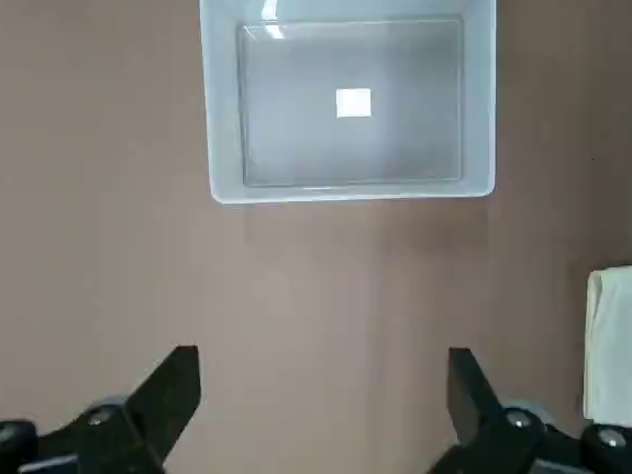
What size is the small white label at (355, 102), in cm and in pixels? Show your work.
True size ≈ 4.6 cm
Edges: (336, 102), (370, 102)
Apparent size = 370 − 336 = 34 px
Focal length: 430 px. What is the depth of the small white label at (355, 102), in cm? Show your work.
Depth = focal length × true size / apparent size = 430 × 4.6 / 34 = 58.2 cm
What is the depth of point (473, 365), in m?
0.125
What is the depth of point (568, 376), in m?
0.604
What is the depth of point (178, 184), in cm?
58.5
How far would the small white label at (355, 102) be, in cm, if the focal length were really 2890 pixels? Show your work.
Depth = focal length × true size / apparent size = 2890 × 4.6 / 34 = 391.0 cm
